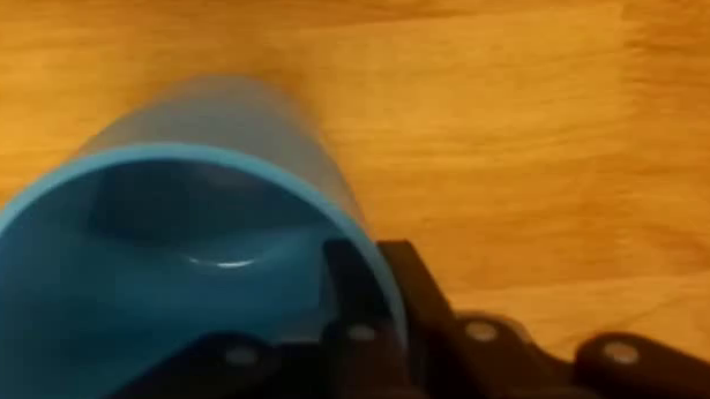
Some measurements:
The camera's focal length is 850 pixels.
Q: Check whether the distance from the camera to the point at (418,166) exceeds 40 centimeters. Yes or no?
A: No
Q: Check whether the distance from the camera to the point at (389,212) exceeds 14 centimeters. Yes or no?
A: Yes
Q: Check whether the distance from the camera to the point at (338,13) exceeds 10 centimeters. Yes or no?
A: Yes
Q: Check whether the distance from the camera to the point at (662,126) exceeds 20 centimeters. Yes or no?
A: Yes
